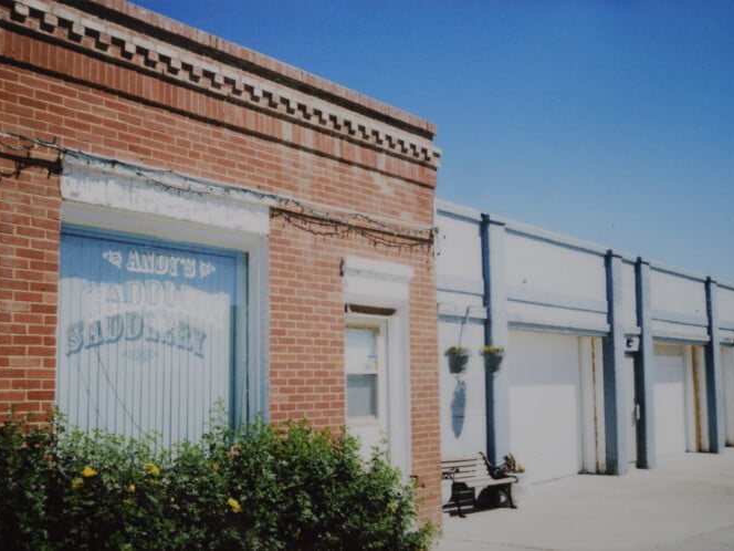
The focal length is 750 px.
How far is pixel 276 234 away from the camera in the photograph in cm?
672

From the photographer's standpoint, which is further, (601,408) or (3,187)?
(601,408)

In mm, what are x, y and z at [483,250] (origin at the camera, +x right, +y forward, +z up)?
(1848, 11774, 394)

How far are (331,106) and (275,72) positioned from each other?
73 cm

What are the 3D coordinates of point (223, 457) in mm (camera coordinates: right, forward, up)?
(-1095, 5733, -1392)

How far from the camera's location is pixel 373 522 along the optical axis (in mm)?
6165

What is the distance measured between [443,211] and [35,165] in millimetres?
6821

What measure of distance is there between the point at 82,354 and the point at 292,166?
101 inches

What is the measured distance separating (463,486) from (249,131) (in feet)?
19.6

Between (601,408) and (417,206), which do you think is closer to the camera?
(417,206)

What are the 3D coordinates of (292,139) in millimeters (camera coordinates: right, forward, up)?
(-696, 6978, 1265)

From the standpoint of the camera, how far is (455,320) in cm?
1101

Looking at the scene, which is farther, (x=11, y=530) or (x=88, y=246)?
(x=88, y=246)

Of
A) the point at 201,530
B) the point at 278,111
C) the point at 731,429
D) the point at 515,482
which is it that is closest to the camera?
the point at 201,530

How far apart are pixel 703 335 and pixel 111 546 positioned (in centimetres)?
1743

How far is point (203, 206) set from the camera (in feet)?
20.1

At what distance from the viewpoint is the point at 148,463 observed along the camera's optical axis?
505 cm

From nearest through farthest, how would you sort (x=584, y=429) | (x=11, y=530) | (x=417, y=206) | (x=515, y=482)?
(x=11, y=530), (x=417, y=206), (x=515, y=482), (x=584, y=429)

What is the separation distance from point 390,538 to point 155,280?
290 centimetres

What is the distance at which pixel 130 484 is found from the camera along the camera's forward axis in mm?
4844

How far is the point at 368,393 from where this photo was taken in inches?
309

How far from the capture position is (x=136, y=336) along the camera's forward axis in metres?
5.87

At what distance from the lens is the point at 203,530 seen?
5.16 metres
